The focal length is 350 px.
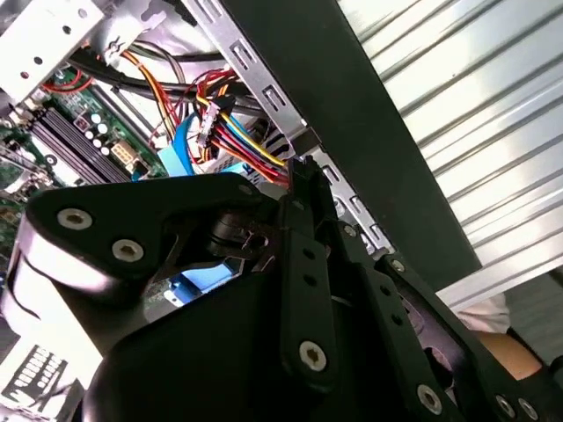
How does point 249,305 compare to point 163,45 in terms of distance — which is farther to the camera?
point 163,45

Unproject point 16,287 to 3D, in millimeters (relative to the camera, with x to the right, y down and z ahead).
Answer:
(-57, 17, 75)

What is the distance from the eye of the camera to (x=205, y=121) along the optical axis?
0.517ft

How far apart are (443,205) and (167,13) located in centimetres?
25.8

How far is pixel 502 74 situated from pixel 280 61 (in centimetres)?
27.7

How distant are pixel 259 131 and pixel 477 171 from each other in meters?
0.24

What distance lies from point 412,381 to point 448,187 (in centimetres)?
35.4

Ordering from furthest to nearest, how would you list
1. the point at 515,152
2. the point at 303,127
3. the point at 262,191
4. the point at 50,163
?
the point at 515,152 → the point at 50,163 → the point at 303,127 → the point at 262,191

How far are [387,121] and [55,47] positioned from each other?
149 mm

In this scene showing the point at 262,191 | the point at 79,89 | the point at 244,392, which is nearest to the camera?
the point at 244,392

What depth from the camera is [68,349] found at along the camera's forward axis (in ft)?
0.23

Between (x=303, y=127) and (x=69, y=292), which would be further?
(x=303, y=127)

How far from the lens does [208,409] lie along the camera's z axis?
0.06 meters

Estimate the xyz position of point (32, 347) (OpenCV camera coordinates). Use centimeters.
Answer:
(-27.5, 15.4, 38.2)

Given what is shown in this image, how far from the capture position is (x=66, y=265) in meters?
0.07

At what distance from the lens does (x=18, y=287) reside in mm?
74

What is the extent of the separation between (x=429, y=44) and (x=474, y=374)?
0.30m

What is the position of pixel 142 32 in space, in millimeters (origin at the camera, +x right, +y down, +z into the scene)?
(-95, -122, 237)

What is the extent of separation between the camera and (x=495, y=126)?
0.34 meters

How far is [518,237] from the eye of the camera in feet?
1.35

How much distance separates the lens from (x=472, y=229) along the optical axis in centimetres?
40.7

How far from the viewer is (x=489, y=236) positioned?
0.41m

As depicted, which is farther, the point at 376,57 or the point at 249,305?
the point at 376,57
